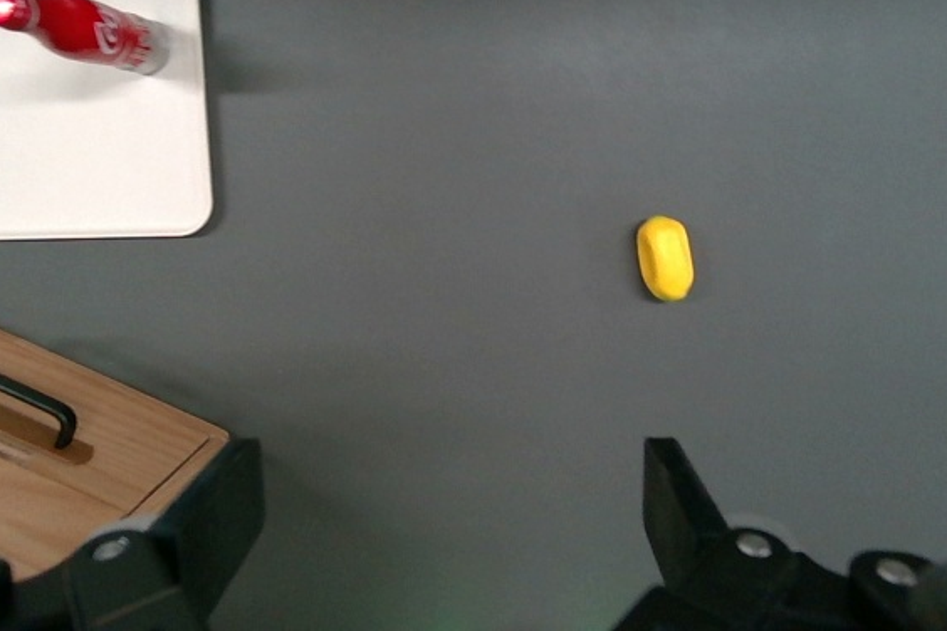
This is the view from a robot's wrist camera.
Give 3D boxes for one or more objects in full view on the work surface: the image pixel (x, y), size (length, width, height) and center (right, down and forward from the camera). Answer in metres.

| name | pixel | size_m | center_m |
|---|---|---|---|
| yellow oval object | [664, 250] | [0.075, 0.044, 0.043] | [0.180, -0.056, 0.612] |

